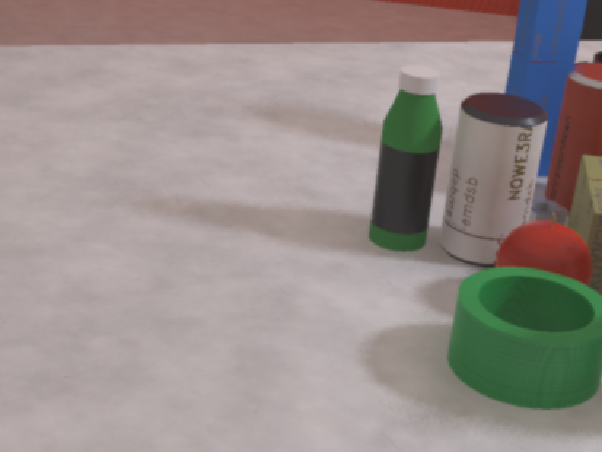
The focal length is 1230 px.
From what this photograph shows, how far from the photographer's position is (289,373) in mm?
773

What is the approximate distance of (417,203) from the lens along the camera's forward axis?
935 mm

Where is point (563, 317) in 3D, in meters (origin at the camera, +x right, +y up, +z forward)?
(0.177, -0.061, 0.821)

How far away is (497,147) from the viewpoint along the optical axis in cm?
89.4

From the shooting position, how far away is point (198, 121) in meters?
1.170

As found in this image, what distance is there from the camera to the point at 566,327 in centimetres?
82.1

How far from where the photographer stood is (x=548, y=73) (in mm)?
1079

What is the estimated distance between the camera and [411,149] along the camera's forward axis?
915 millimetres

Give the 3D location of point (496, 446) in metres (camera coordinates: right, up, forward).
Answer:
(0.115, -0.130, 0.720)

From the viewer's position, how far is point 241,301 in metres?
0.854

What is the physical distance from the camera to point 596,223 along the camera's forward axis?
0.877 m
